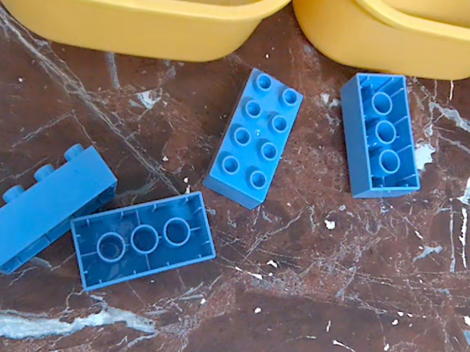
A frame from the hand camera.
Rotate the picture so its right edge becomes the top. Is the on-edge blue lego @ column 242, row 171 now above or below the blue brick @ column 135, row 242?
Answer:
above
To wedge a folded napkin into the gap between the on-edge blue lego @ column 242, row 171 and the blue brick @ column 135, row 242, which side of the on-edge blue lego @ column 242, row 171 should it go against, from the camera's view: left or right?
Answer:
left
